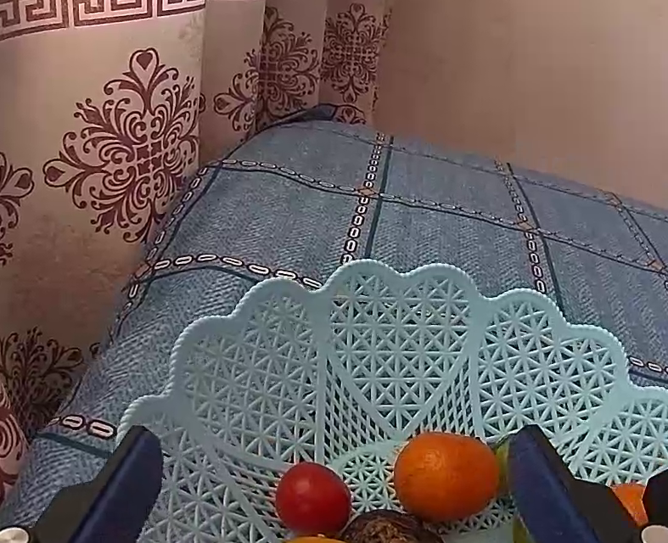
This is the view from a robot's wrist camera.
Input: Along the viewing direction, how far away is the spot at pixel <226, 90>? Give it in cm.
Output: 43.6 cm
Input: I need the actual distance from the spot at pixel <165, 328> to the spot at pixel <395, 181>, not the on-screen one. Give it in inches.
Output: 9.5 in
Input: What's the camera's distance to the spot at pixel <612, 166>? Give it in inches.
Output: 41.6 in
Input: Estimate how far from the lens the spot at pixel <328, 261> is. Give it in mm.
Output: 316 mm
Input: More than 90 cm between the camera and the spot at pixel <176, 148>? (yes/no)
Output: no
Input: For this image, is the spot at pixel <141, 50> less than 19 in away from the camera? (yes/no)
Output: yes
